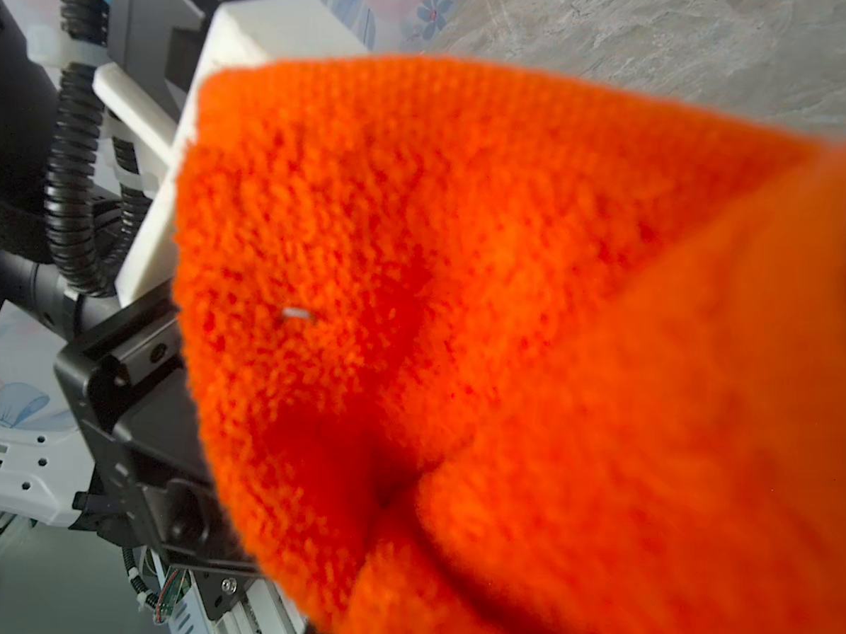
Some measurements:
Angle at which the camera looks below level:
51 deg
